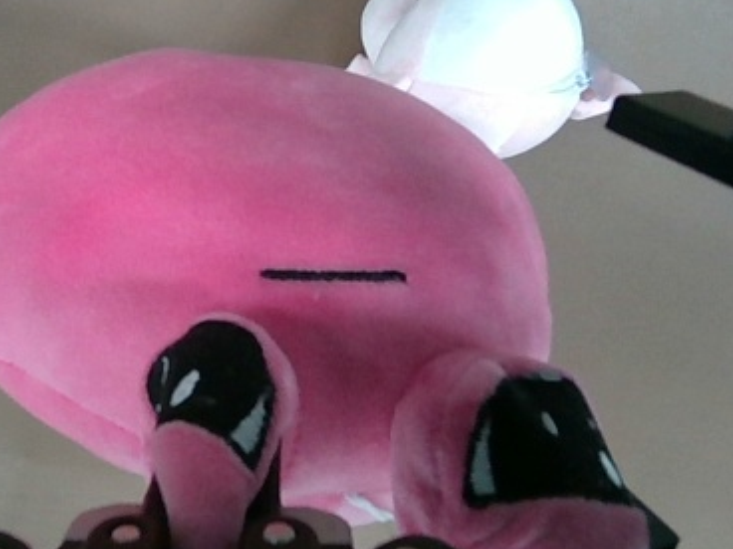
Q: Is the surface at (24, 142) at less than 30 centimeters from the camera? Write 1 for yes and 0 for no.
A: 1
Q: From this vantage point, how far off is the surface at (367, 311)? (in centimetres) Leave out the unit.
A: 19.3
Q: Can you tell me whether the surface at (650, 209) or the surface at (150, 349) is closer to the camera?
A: surface at (150, 349)
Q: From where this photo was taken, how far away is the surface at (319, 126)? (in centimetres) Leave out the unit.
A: 20.1
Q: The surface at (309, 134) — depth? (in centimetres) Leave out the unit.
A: 19.9
